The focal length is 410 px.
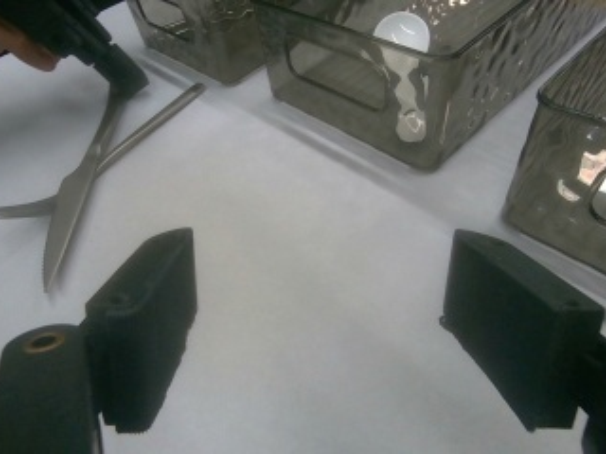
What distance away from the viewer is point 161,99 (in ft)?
1.141

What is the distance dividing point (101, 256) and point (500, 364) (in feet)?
0.748

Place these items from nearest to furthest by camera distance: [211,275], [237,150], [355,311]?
[355,311] < [211,275] < [237,150]

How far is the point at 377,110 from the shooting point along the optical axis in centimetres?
24.7

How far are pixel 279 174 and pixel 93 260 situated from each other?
0.127 meters

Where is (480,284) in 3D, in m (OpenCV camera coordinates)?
(0.037, 0.012, 0.089)

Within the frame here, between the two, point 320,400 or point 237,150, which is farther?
point 237,150

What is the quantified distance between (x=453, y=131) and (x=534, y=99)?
0.092m

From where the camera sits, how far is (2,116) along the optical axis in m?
0.361

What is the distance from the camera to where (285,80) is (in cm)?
30.0

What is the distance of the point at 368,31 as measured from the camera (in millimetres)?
373

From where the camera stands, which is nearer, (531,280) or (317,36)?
(531,280)

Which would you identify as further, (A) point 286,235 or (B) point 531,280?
(A) point 286,235

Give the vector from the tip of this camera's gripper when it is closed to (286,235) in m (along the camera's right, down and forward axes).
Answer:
(-0.013, -0.002, 0.125)

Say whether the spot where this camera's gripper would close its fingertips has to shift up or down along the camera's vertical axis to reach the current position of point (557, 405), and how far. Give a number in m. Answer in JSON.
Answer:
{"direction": "down", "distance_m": 0.025}

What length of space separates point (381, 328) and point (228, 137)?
18.2 centimetres

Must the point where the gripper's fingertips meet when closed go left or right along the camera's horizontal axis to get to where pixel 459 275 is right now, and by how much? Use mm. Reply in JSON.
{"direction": "right", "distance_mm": 32}

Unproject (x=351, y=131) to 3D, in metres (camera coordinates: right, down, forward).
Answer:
(0.032, -0.064, 0.279)

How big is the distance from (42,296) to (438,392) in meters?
0.217

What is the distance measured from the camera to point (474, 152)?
10.37 inches

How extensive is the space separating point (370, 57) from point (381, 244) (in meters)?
0.102

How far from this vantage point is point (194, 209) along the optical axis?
260mm

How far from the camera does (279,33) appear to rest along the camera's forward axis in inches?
10.60

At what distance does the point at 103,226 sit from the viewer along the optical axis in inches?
10.23

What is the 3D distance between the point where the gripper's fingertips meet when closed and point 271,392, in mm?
98

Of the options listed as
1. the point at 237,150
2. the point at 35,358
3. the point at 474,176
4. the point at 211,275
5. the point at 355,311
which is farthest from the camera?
the point at 237,150

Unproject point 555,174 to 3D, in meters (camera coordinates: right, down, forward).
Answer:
(0.110, -0.023, 0.184)
